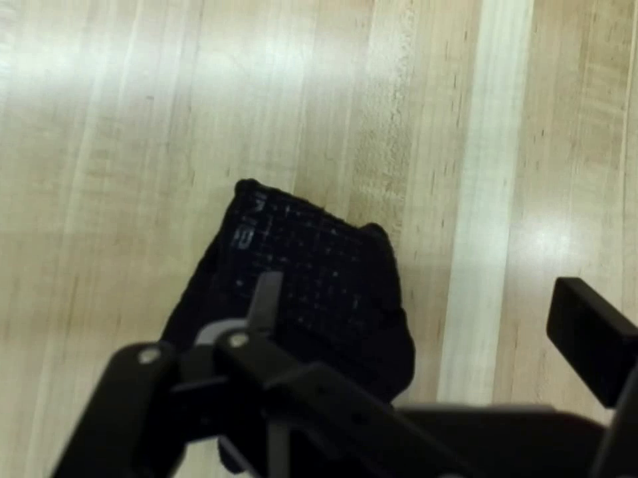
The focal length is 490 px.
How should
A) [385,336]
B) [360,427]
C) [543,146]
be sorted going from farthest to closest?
[543,146] → [385,336] → [360,427]

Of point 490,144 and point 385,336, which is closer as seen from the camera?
point 385,336

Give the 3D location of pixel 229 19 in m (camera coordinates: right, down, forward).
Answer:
(-0.042, -0.103, 0.229)

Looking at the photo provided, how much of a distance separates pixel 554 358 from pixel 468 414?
163 millimetres

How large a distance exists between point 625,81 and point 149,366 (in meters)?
0.26

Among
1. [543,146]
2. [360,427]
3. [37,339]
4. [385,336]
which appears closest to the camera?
[360,427]

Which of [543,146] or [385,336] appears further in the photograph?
[543,146]

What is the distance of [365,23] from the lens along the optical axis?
233mm

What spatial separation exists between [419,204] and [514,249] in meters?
0.05

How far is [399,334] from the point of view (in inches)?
7.70

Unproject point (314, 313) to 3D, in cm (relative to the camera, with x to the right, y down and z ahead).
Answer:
(-0.2, 2.9, 19.0)

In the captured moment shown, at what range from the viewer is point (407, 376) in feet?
0.65

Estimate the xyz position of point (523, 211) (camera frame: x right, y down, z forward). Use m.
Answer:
(0.099, -0.013, 0.233)

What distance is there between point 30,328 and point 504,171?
227mm

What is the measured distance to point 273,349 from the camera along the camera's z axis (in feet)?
0.36

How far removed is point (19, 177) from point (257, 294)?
147 mm

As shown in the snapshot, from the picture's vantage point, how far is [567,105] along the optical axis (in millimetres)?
238

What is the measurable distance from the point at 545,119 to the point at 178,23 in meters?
0.18

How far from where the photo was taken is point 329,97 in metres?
0.23

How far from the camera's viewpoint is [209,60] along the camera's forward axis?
227 mm

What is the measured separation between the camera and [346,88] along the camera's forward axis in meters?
0.23

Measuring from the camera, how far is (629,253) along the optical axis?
23.6 centimetres
